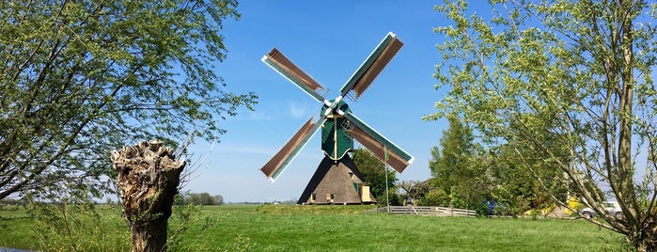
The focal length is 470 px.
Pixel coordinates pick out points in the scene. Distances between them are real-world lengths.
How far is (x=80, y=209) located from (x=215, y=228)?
15.2m

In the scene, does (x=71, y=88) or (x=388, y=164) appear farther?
(x=388, y=164)

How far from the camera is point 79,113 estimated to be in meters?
7.18

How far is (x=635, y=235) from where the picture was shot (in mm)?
6367

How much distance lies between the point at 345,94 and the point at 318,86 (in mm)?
2426

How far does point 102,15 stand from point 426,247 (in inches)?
410

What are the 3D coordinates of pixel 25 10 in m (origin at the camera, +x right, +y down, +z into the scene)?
(-4.46, -1.70, 6.90)

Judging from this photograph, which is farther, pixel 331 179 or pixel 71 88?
pixel 331 179

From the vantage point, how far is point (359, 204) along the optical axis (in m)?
39.9

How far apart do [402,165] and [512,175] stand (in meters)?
31.2

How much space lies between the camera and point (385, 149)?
123 ft

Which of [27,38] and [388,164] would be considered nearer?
[27,38]

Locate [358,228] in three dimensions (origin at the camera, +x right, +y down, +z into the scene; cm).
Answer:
(129, 443, 2016)

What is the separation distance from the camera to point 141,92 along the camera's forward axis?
27.3ft

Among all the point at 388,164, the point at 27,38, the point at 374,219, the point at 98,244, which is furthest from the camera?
the point at 388,164

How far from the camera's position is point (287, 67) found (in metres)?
38.8

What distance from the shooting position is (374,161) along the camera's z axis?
5869 cm

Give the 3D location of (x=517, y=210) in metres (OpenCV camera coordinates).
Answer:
(11.58, 5.15, 28.70)

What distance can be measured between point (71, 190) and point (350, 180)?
33.7 meters

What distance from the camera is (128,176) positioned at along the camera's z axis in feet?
14.5

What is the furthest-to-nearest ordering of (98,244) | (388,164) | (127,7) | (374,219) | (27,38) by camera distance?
(388,164)
(374,219)
(127,7)
(27,38)
(98,244)

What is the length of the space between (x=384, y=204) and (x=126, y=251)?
36093mm

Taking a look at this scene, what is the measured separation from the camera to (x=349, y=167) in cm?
4031
